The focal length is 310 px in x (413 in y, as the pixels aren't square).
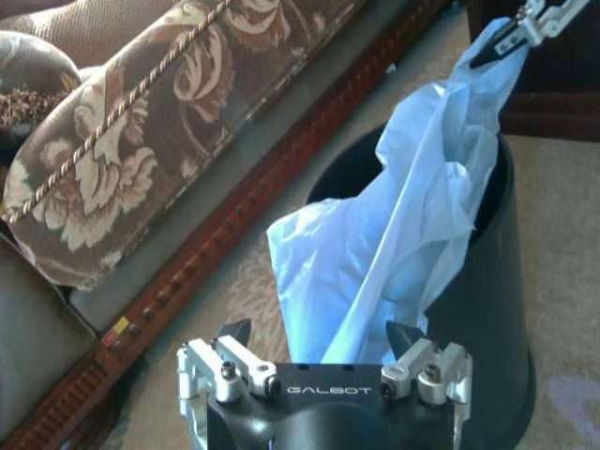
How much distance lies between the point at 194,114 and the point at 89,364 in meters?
0.453

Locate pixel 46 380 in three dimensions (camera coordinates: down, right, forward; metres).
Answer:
(0.227, -0.514, 0.604)

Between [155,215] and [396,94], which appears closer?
[155,215]

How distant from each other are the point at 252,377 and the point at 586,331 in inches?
18.45

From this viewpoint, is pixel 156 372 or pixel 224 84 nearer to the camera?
pixel 224 84

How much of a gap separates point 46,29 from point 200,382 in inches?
59.27

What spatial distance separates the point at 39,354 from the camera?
58.8 cm

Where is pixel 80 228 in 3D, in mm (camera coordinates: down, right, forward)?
(0, -390, 527)

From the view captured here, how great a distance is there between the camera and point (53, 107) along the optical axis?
60.6cm

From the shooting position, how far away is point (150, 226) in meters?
0.606

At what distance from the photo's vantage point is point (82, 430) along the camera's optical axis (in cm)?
68.4

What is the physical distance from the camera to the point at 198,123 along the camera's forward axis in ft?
1.988

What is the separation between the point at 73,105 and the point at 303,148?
1.662ft

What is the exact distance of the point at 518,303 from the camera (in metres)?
0.311

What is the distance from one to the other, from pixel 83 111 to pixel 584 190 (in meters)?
0.863

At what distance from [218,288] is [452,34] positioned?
3.318ft

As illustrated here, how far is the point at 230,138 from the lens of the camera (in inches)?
25.94

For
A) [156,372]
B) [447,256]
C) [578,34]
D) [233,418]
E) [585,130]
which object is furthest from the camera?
[156,372]

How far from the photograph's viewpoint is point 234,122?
64.5cm

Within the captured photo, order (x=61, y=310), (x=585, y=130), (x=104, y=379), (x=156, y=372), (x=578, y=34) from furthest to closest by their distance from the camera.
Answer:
(x=156, y=372) → (x=104, y=379) → (x=61, y=310) → (x=585, y=130) → (x=578, y=34)

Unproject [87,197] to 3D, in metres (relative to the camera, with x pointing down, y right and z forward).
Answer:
(-0.040, -0.377, 0.528)

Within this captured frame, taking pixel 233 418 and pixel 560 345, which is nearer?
pixel 233 418

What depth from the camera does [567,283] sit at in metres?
0.435
